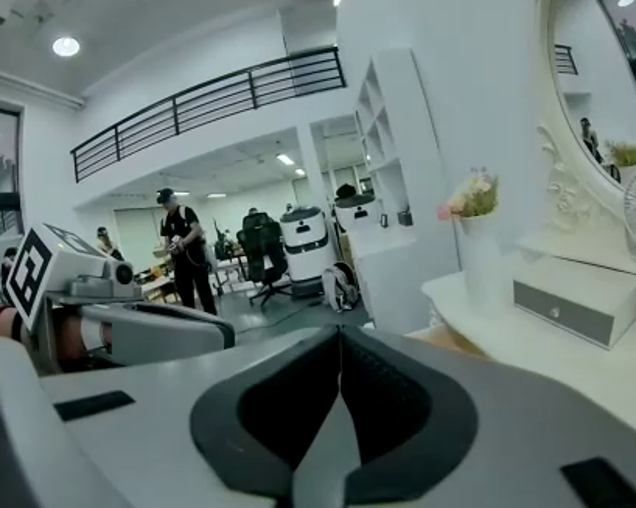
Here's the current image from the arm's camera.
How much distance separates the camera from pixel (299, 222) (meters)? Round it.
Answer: Maybe 2.70 meters.
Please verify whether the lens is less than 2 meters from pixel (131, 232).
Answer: No
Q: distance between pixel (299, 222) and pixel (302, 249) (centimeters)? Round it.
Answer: roughly 31 centimeters
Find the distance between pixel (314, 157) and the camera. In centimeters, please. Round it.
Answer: It's about 332 centimeters away.
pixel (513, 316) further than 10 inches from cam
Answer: Yes
